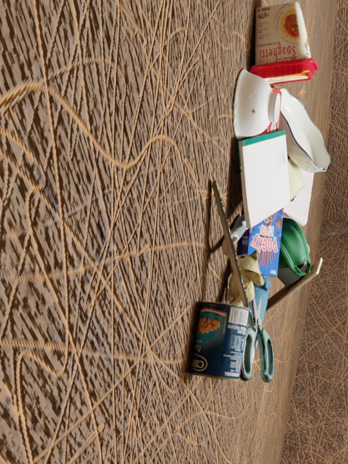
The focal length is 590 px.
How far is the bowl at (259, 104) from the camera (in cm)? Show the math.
Opposite edges: (244, 69), (244, 138)
Actual span ≈ 11.7 cm
Apparent span = 138 - 69 = 69 px
Distance = focal length · actual span / apparent span = 590 · 11.7 / 69 = 100.0 cm
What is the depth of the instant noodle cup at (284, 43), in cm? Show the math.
Opposite edges: (284, 3), (284, 83)
Actual span ≈ 14.2 cm
Apparent span = 83 - 3 = 80 px
Distance = focal length · actual span / apparent span = 590 · 14.2 / 80 = 104.7 cm
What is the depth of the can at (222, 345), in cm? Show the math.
Opposite edges: (224, 303), (213, 377)
Actual span ≈ 11.2 cm
Apparent span = √((224 - 213)² + (377 - 303)²) = 75 px
Distance = focal length · actual span / apparent span = 590 · 11.2 / 75 = 88.1 cm
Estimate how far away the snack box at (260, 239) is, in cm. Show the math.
Opposite edges: (279, 210), (272, 276)
Actual span ≈ 13.2 cm
Apparent span = √((279 - 272)² + (276 - 210)²) = 66 px
Distance = focal length · actual span / apparent span = 590 · 13.2 / 66 = 118.0 cm
